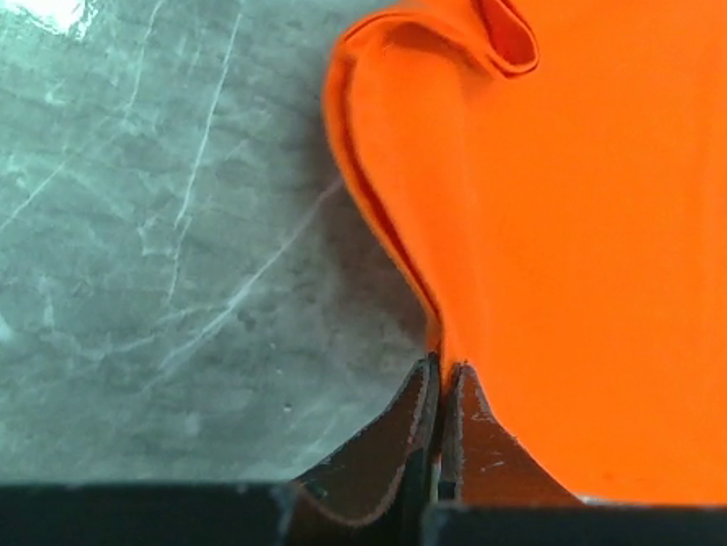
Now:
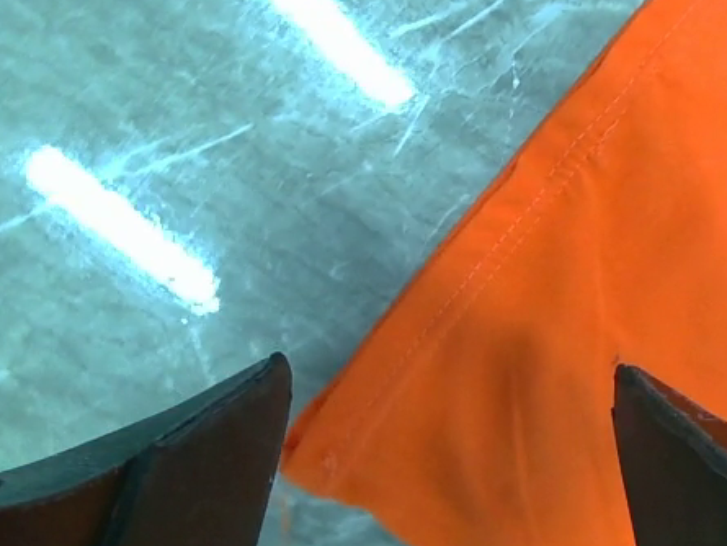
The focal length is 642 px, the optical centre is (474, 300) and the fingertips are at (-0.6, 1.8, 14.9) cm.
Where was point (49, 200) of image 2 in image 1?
out of view
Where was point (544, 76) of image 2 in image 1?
out of view
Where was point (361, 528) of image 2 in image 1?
[183, 360]
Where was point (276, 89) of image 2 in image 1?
out of view
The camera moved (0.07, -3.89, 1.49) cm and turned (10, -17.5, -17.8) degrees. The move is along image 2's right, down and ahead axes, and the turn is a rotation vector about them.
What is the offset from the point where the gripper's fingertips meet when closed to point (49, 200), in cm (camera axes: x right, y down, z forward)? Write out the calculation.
In image 1: out of view, so can't triangulate
Depth by eye ≈ 17.4 cm
Right of the camera ≈ -11.7 cm
Down from the camera ≈ -2.7 cm
Offset = (right, down, depth) − fingertips = (-11.7, -2.7, 17.4) − (-0.6, 1.8, 14.9) = (-11.1, -4.5, 2.5) cm
If I closed now, would that point be between the fingertips? no
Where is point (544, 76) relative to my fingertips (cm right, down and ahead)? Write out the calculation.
In image 1: out of view, so can't triangulate
Depth by eye ≈ 19.8 cm
Right of the camera = (x − centre x) × depth ÷ focal length = (544 − 474) × 19.8 ÷ 642 = 2.2 cm
Down from the camera = (y − centre y) × depth ÷ focal length = (76 − 300) × 19.8 ÷ 642 = -6.9 cm
Offset = (right, down, depth) − fingertips = (2.2, -6.9, 19.8) − (-0.6, 1.8, 14.9) = (2.8, -8.7, 4.9) cm
If I closed now, would that point be between the fingertips? no
